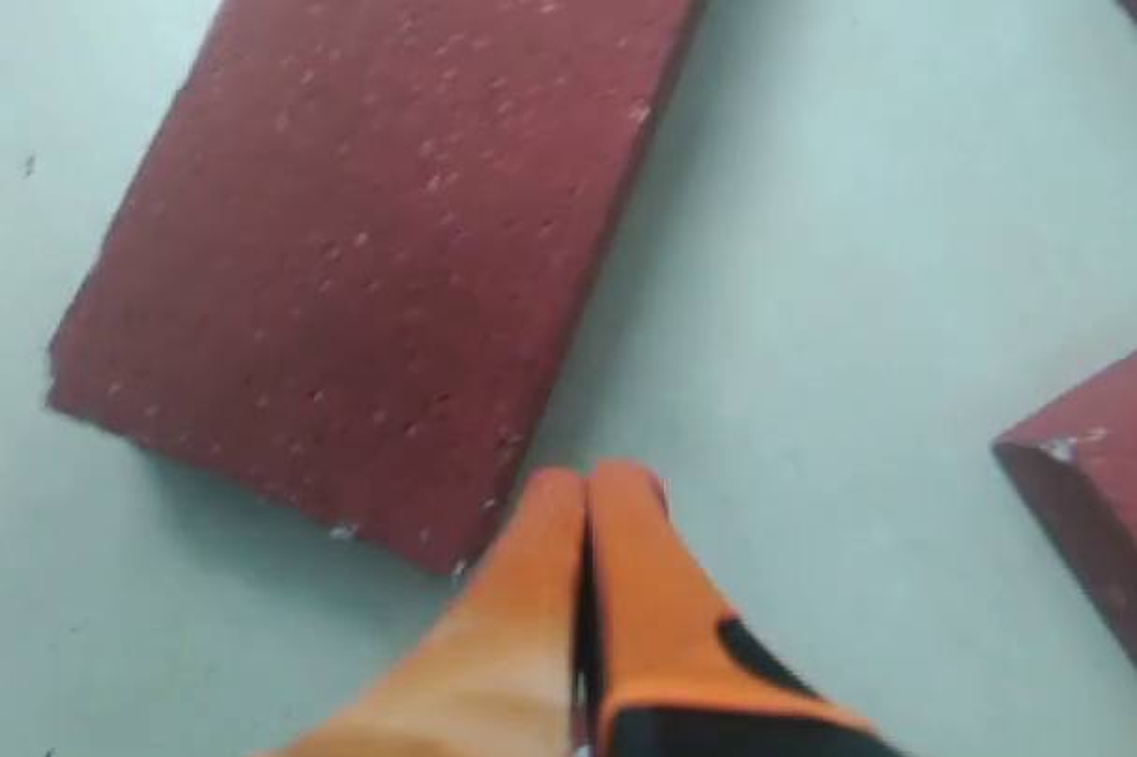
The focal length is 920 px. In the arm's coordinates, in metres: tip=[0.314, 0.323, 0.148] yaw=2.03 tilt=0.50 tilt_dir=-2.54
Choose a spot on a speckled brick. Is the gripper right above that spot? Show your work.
Speckled brick: at (326, 309)
Going straight down, the gripper lands at: (625, 469)
Offset right in the image ≈ -0.074 m
Offset up in the image ≈ 0.041 m
Image right, in the arm's axes = (cos(yaw), sin(yaw)) = (cos(2.03), sin(2.03)) = (-0.443, 0.896)
Image up, in the arm's axes = (-sin(yaw), cos(yaw)) = (-0.896, -0.443)
Move = offset right · image right + offset up · image up = -0.074 · (-0.443, 0.896) + 0.041 · (-0.896, -0.443) = (-0.004, -0.084) m
Goal = tip + move = (0.314, 0.323) + (-0.004, -0.084) = (0.310, 0.239) m
Distance to move = √((-0.004)² + (-0.084)²) = 0.084 m
Lined up (within 0.02 m)? 0.084 ≥ 0.02, so no
